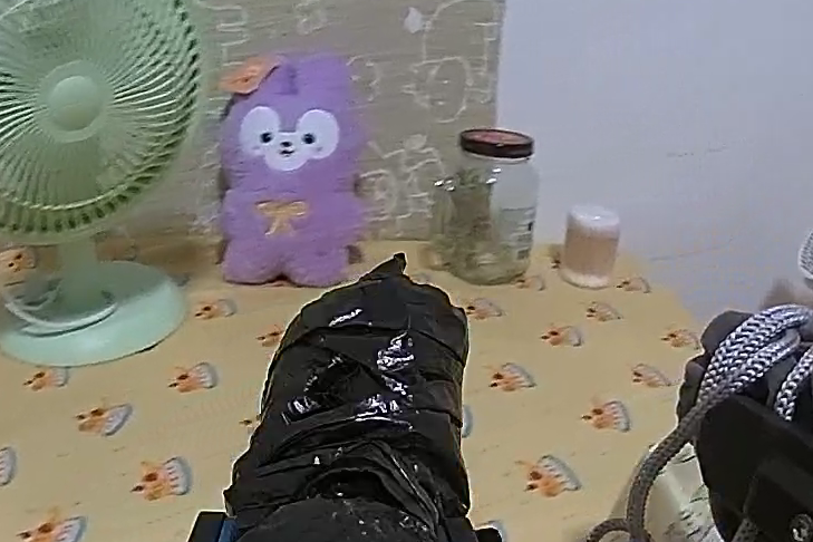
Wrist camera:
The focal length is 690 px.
[INFO] the purple plush at (291, 141) - width: 12.3 cm
[INFO] nearer of the purple plush at (291, 141) and the black plastic bag at (359, 413): The black plastic bag
